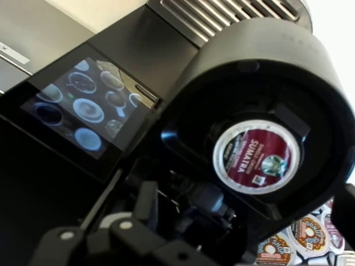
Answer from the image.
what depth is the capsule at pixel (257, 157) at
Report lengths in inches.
Close to 7.6 inches.

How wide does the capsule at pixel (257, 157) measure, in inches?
Just about 2.0 inches.

